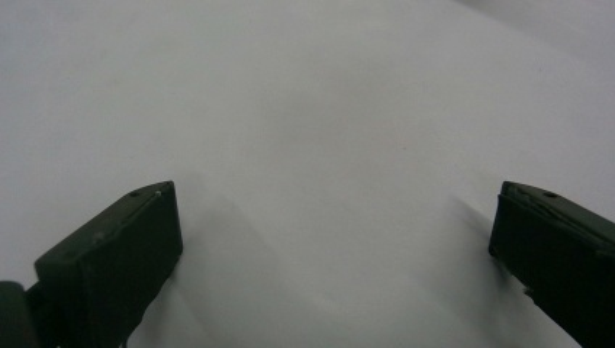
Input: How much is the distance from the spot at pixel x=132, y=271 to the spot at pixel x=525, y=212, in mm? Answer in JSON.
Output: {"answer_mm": 87}
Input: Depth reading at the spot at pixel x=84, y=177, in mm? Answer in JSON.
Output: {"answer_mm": 106}
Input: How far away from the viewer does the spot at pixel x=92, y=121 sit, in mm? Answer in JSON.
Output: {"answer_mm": 116}
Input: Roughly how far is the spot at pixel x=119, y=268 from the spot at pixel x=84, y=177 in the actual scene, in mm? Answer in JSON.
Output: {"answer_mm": 61}
